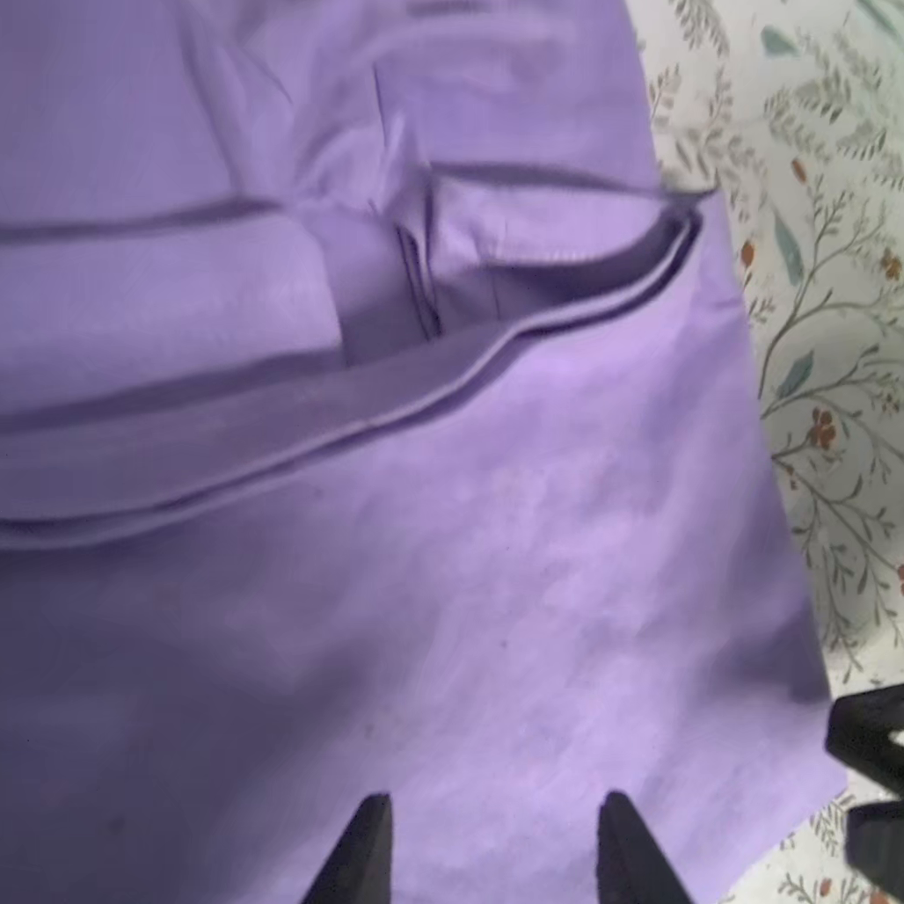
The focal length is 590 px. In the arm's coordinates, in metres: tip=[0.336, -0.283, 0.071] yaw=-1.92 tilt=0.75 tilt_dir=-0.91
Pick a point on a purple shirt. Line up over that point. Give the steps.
Purple shirt: at (287, 647)
Where the gripper would land: (404, 767)
Error right in the picture ≈ -0.025 m
Error up in the picture ≈ 0.025 m
Picture right, in the arm's axes = (cos(yaw), sin(yaw)) = (cos(-1.92), sin(-1.92)) = (-0.342, -0.940)
Picture up, in the arm's axes = (-sin(yaw), cos(yaw)) = (0.940, -0.342)
Move = error right * picture right + error up * picture up = -0.025 * (-0.342, -0.940) + 0.025 * (0.940, -0.342) = (0.032, 0.015) m
New position = tip + move = (0.336, -0.283) + (0.032, 0.015) = (0.368, -0.268) m
Length of the move = sqrt(0.032^2 + 0.015^2) = 0.035 m
Lined up to begin with (within 0.02 m)? 0.035 >= 0.02, so no
